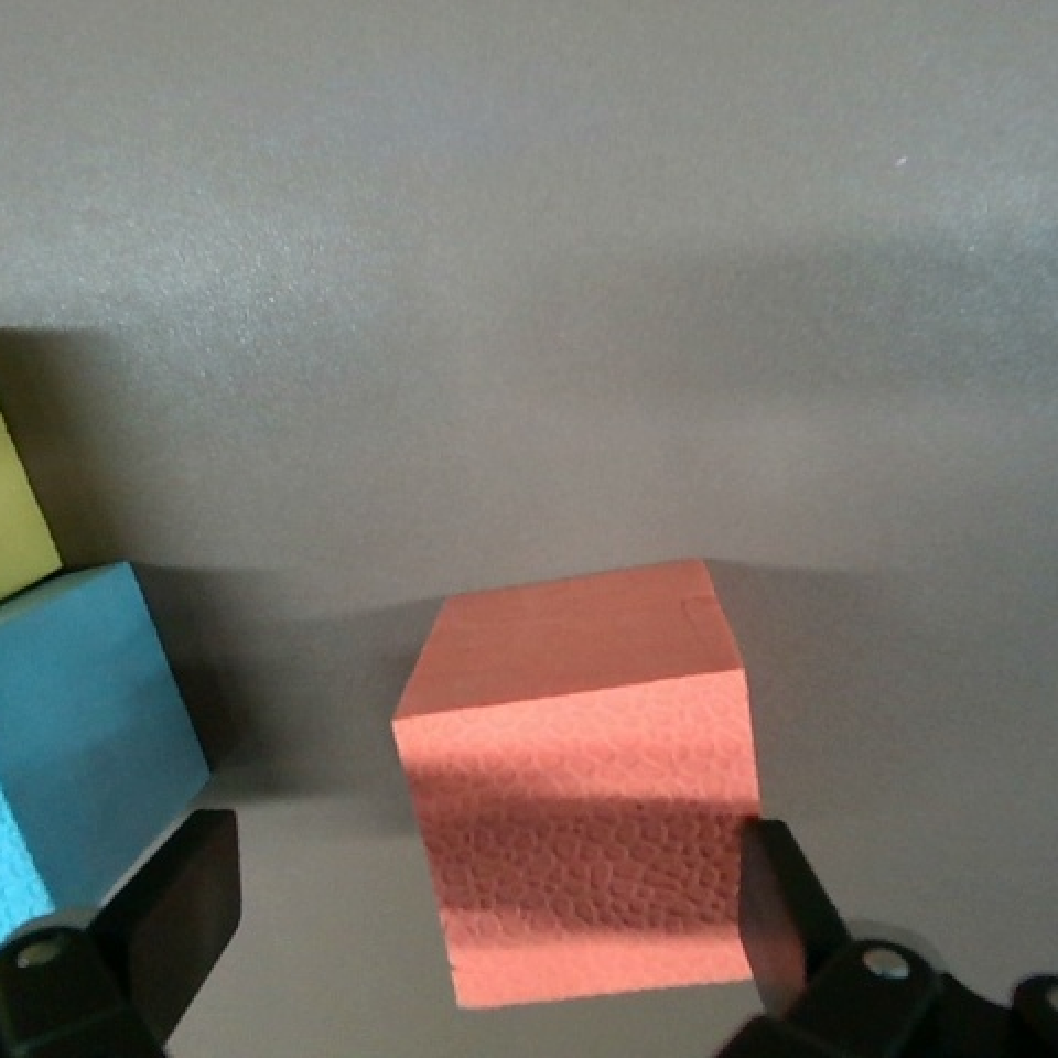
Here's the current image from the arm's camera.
> With fingers that open to 100 mm, is the orange block seen at (585,770) narrow enough for the gripper to close around it?
(A) No
(B) Yes
(B) Yes
> What horizontal direction, left or right, takes the orange block seen at (585,770) to the light blue block seen at (12,770) in this picture?
(A) left
(B) right
(A) left
